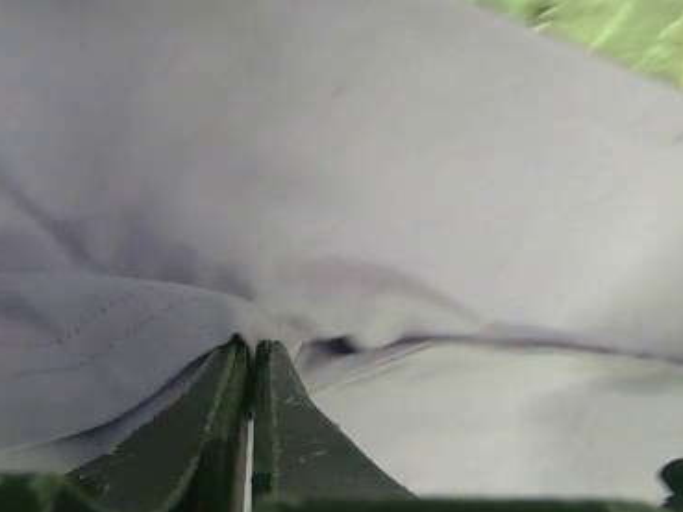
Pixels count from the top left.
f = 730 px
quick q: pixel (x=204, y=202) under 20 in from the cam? Yes
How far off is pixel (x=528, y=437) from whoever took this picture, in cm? 32.6 cm
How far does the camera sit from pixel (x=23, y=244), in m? 0.163 m
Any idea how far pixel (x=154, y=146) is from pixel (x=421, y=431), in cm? 16.1 cm
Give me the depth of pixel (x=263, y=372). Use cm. 12.3 cm
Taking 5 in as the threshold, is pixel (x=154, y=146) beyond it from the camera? Yes
